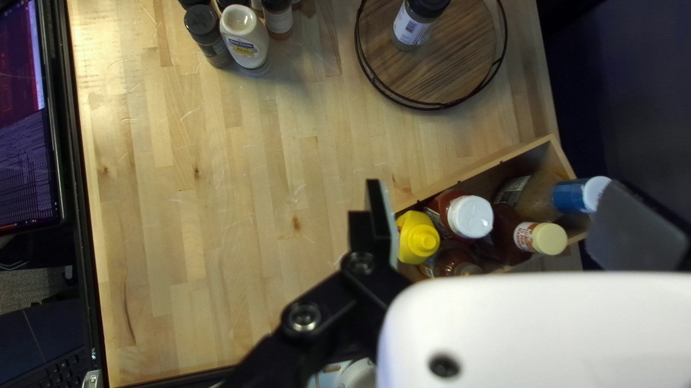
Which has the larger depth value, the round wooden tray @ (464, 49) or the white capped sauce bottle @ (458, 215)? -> the round wooden tray
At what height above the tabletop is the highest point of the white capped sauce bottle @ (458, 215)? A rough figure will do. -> 16 cm
